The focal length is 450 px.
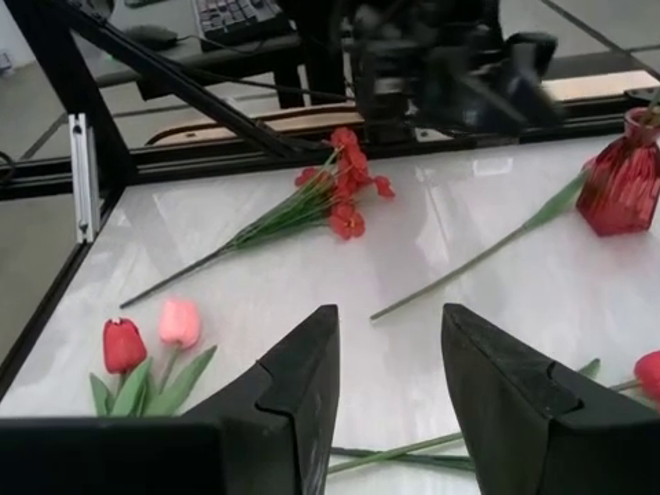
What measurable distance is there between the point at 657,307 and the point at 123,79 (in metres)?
0.675

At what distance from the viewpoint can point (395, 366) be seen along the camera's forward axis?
0.350m

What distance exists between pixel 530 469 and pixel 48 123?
3.440 metres

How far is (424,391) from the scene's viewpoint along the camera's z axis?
0.331 metres

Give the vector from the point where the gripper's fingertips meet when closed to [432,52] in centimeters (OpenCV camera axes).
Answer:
(5.5, -15.4, 19.5)

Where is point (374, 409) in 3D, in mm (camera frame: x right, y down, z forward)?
(33, 120, 327)

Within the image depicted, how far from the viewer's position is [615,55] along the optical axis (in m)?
2.707

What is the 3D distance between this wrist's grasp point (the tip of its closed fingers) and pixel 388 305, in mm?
292

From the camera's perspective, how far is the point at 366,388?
340 millimetres

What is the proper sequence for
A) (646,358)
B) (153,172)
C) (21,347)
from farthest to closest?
(153,172)
(21,347)
(646,358)

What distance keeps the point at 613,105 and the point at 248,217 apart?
0.498 m

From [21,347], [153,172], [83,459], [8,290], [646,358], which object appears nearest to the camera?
[83,459]

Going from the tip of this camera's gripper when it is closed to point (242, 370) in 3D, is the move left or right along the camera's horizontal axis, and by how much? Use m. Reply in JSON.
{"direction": "left", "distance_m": 0.087}

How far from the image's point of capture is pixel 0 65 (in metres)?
3.552

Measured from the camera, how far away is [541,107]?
12.02 inches

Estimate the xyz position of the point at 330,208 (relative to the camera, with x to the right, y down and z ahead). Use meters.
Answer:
(0.001, -0.043, 0.492)

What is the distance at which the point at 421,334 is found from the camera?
36.8 centimetres

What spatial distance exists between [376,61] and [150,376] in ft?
0.985

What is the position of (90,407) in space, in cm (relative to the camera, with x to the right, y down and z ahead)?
(-19.4, 13.0, 36.4)

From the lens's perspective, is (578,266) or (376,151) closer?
(578,266)

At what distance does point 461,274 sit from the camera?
411 mm

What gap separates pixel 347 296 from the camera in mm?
411

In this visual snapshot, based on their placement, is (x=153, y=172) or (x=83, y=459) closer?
(x=83, y=459)

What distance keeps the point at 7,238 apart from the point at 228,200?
6.555 feet

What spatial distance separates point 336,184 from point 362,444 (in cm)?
28.3

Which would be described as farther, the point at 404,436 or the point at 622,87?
the point at 622,87

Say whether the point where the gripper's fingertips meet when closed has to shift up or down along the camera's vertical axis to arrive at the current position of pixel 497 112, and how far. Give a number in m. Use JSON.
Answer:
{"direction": "up", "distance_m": 0.110}
